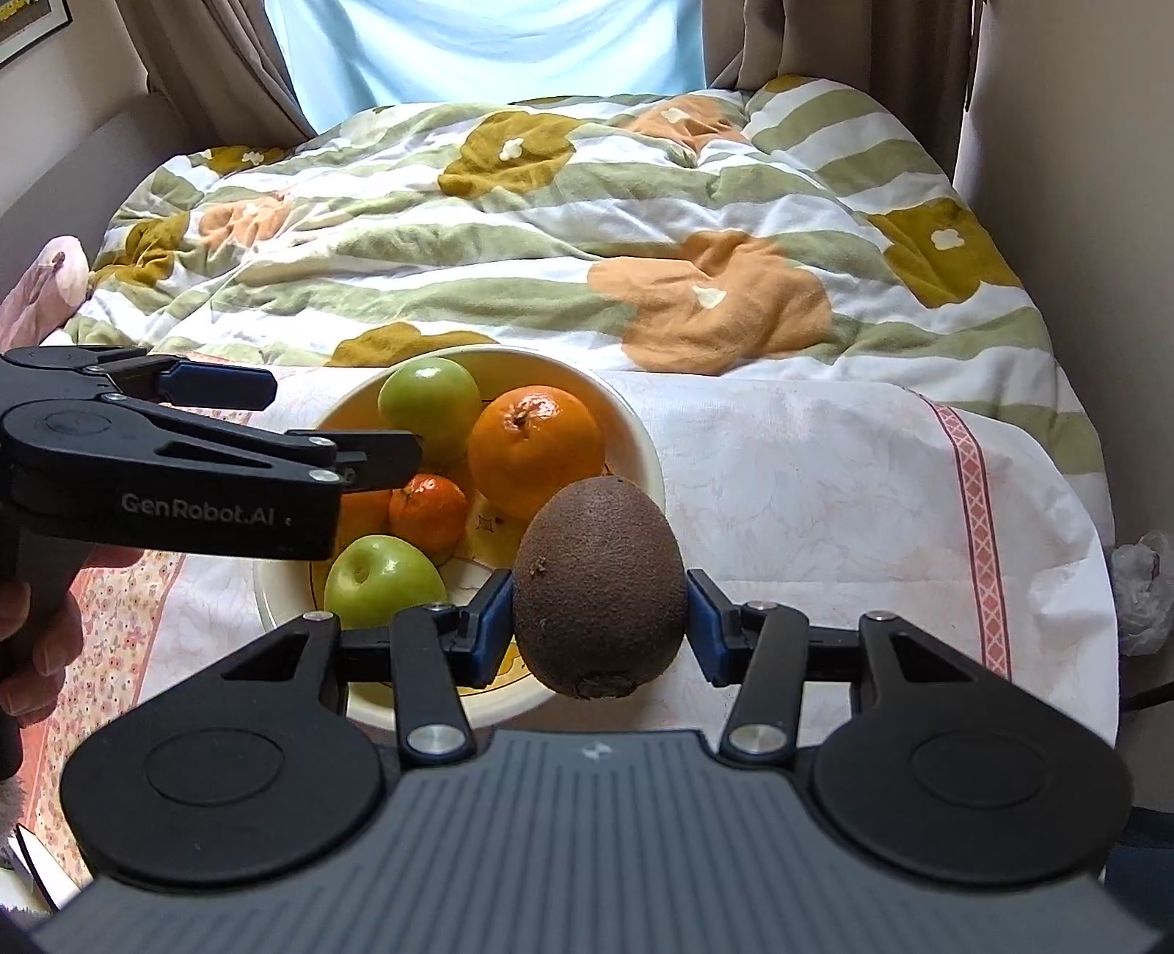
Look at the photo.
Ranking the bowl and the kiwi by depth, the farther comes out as the bowl.
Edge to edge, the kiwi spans 3.9 cm.
